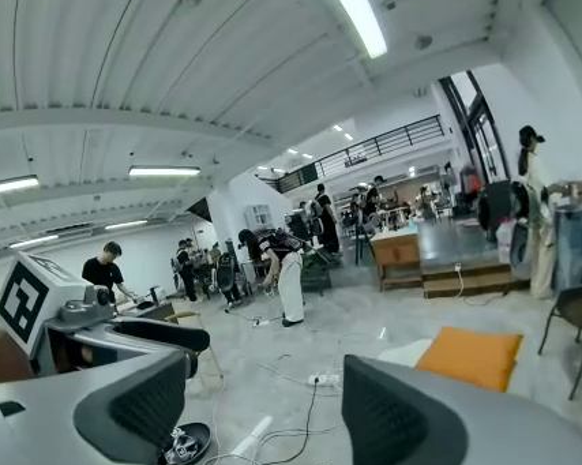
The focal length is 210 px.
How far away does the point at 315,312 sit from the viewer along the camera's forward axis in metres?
2.584

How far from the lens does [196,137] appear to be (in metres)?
2.600

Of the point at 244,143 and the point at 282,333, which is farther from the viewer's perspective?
the point at 244,143

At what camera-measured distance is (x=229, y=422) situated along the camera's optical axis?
3.202ft

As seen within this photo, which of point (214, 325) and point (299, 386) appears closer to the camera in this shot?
point (299, 386)

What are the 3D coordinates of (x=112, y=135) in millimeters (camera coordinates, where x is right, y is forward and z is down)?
(-2149, 1913, -1314)

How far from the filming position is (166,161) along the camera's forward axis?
10.324 feet

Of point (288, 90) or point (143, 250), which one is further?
point (143, 250)

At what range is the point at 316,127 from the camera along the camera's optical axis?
328.4 centimetres

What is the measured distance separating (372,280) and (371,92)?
8.872 ft

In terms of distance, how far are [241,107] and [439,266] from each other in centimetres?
327.7

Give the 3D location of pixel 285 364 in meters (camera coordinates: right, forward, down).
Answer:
(-0.015, 1.571, 1.139)

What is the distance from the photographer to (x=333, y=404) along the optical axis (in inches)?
40.92

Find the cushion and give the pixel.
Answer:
(473, 356)

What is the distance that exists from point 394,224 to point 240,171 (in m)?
3.151

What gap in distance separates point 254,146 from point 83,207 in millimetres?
4003

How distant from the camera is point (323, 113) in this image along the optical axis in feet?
10.294

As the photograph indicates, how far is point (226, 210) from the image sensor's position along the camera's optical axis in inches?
179.30
